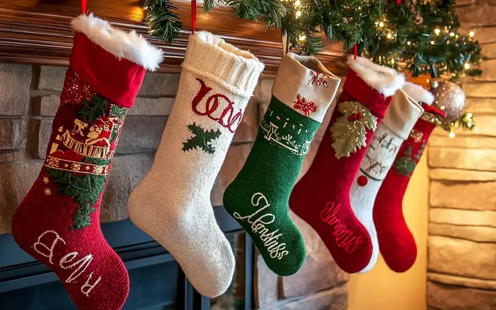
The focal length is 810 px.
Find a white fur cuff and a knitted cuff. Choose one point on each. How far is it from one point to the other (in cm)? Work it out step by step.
White fur cuff: at (119, 41), depth ≈ 133.3 cm
Knitted cuff: at (222, 63), depth ≈ 142.9 cm
Gap across the image ≈ 16.9 cm
Depth gap = 142.9 − 133.3 = 9.6 cm
Straight-line distance = √(gap across the image² + depth gap²) = √(16.9² + 9.6²) = 19.4 cm
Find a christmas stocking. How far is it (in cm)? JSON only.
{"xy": [196, 160], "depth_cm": 147.5}
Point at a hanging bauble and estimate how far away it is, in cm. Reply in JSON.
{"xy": [449, 100], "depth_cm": 196.5}
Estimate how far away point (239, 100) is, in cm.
146.7
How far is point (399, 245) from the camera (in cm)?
195.6
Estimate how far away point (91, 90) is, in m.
1.359
